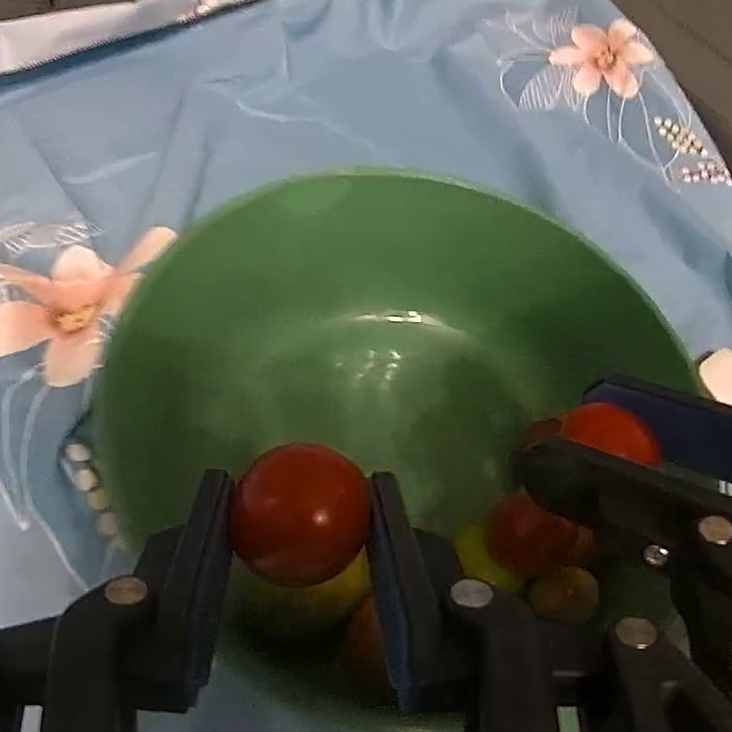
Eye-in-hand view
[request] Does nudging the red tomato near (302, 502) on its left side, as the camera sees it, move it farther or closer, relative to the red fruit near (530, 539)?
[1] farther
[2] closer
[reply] 2
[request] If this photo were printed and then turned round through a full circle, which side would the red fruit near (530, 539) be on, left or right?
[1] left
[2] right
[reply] 2
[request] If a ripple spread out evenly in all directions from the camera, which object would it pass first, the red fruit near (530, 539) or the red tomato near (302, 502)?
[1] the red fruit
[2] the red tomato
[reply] 2
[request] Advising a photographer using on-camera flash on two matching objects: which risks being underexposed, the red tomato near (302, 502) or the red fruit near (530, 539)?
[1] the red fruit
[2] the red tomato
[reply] 1
